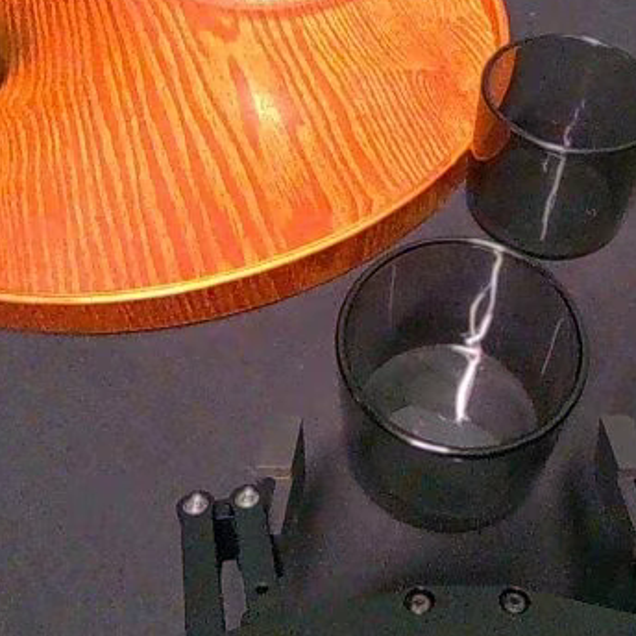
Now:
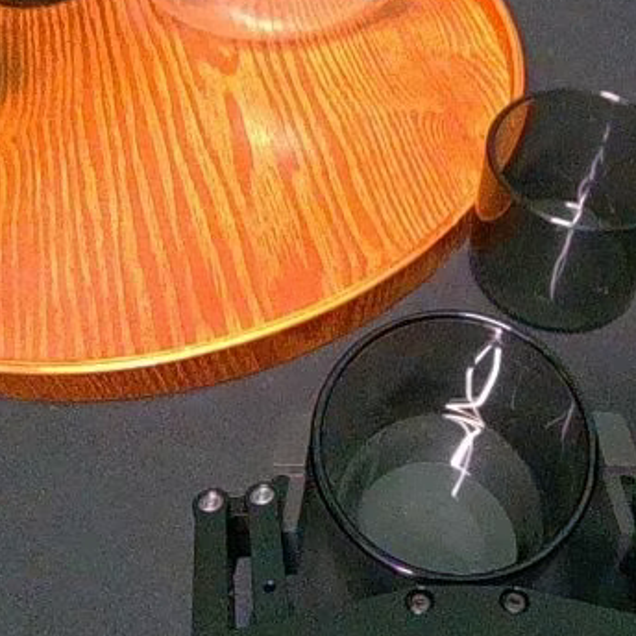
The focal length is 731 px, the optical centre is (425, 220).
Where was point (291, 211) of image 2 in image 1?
[298, 161]
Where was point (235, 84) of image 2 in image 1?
[237, 50]
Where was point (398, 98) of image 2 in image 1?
[392, 59]
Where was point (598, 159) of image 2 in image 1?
[581, 102]
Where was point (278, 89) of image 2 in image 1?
[278, 54]
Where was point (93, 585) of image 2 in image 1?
[138, 486]
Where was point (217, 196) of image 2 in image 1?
[227, 150]
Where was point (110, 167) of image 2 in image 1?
[123, 127]
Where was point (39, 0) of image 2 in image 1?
out of view
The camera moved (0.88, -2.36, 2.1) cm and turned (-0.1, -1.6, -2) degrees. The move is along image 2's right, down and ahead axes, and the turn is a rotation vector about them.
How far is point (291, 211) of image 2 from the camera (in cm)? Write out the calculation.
Match in image 1: (298, 161)
Lens distortion: small
Corrected for the turn = (298, 161) rotated by (0.1, 1.6, 2) degrees = (321, 156)
Shift in y = 156 − 211 = -55 px
Pixels from centre = 156 − 220 = -64 px
Depth = (focal length × move down − pixels from centre × move ahead) ÷ shift = (731 × (-2.36) − (-64) × 2.1) ÷ (-55) = (-1725.16 − (-134.4)) ÷ (-55) = -1590.76 ÷ (-55) = 28.9 cm
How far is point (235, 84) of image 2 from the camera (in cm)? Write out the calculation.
Match in image 1: (237, 50)
Lens distortion: small
Corrected for the turn = (237, 50) rotated by (0.1, 1.6, 2) degrees = (265, 44)
Shift in y = 44 − 84 = -40 px
Pixels from centre = 44 − 220 = -176 px
Depth = (focal length × move down − pixels from centre × move ahead) ÷ shift = (731 × (-2.36) − (-176) × 2.1) ÷ (-40) = (-1725.16 − (-369.6)) ÷ (-40) = -1355.56 ÷ (-40) = 33.9 cm
